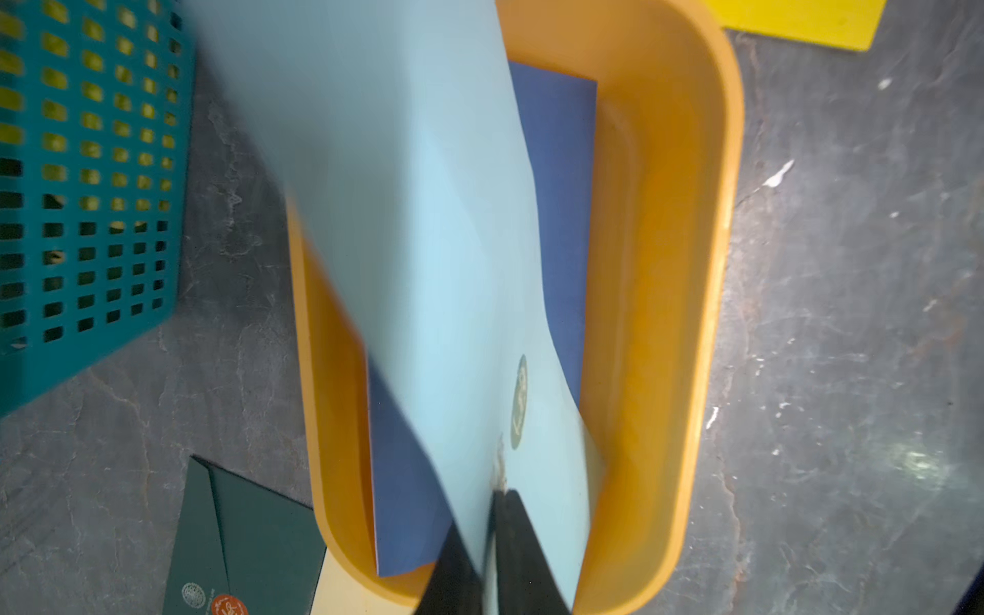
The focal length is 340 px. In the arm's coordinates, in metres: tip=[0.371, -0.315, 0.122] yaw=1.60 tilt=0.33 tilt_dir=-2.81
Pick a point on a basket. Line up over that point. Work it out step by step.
Basket: pixel (97, 60)
Where the gripper would land: (508, 366)
Error right in the picture ≈ -0.166 m
Error up in the picture ≈ 0.138 m
Picture right, in the arm's axes = (cos(yaw), sin(yaw)) = (cos(1.60), sin(1.60)) = (-0.029, 1.000)
Picture up, in the arm's axes = (-sin(yaw), cos(yaw)) = (-1.000, -0.029)
Move = error right · picture right + error up · picture up = -0.166 · (-0.029, 1.000) + 0.138 · (-1.000, -0.029) = (-0.133, -0.170) m
New position = tip + move = (0.371, -0.315) + (-0.133, -0.170) = (0.238, -0.485) m
Length of the move = √((-0.133)² + (-0.170)²) = 0.216 m
Lined up before moving (within 0.02 m)? 0.216 ≥ 0.02, so no
